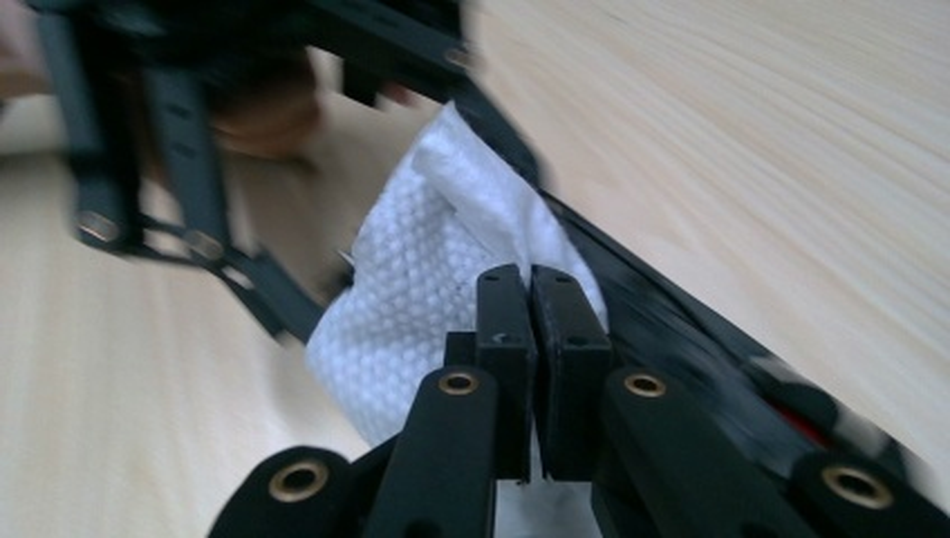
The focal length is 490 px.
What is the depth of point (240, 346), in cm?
16.6
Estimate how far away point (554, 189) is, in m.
0.20
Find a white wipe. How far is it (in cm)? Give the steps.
Location: (460, 220)
Endpoints: (308, 359), (543, 203)
Size in the image = √((543 - 308)² + (359 - 203)²) = 282 px
Real size ≈ 5.8 cm
Depth = focal length × real size / size in the image = 490 × 5.8 / 282 = 10.1 cm
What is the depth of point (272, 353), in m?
0.16
